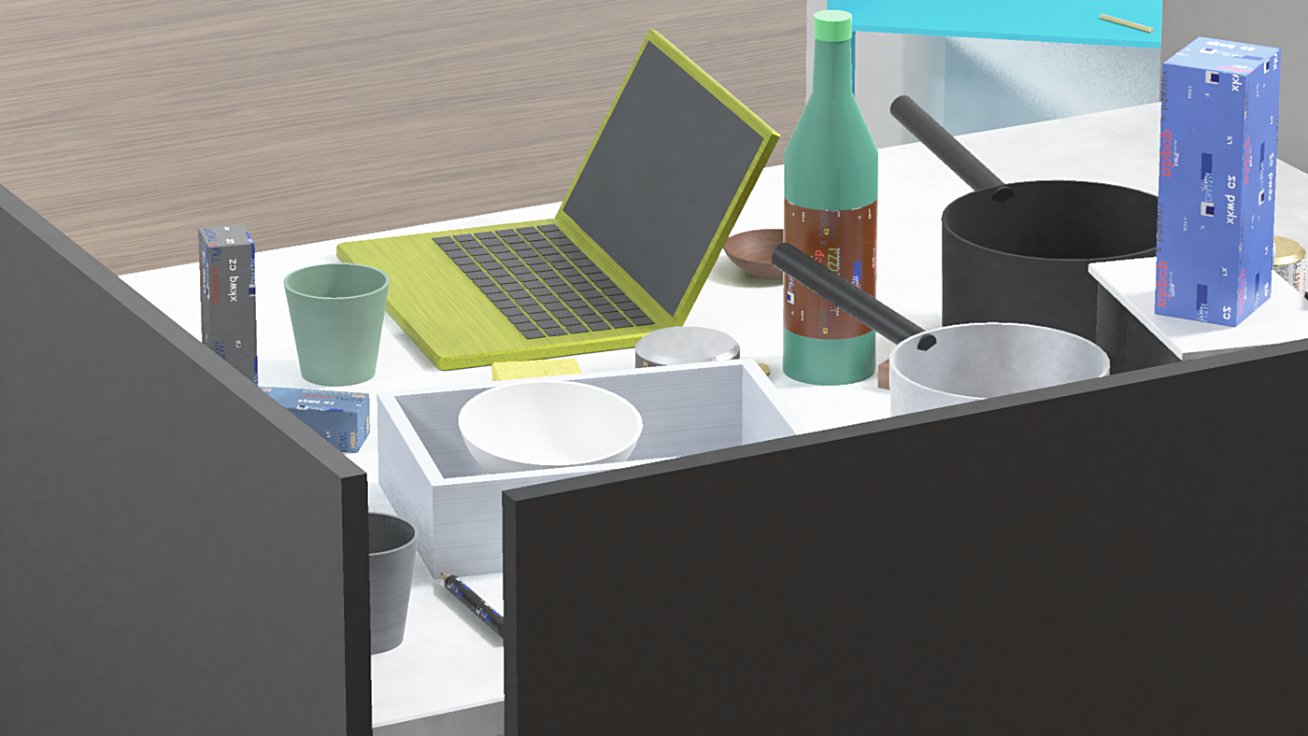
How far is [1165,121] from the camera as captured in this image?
14.234 ft

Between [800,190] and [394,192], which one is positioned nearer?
[800,190]

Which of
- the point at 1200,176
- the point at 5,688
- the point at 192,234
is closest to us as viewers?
the point at 1200,176

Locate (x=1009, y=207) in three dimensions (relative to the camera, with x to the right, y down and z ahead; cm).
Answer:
(29.5, -13.3, 477.8)

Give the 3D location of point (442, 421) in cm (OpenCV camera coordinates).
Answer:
(-16.3, 4.1, 444.2)

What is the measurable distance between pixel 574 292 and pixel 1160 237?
0.640 metres

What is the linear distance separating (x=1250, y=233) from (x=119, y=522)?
0.884 metres

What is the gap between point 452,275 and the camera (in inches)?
191.65

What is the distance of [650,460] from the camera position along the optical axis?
4.299 m

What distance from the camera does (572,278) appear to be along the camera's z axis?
4856mm

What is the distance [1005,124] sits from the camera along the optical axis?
6.749 metres

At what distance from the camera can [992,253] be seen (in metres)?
4.616

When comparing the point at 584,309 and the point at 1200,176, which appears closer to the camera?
the point at 1200,176

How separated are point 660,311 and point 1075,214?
0.355m

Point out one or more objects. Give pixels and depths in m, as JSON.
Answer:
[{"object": "bottle", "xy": [831, 217], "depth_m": 4.604}, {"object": "laptop", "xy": [598, 239], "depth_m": 4.916}]

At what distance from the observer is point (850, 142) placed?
15.072 ft

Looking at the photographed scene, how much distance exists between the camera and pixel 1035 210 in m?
4.786

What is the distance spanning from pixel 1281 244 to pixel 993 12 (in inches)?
75.09
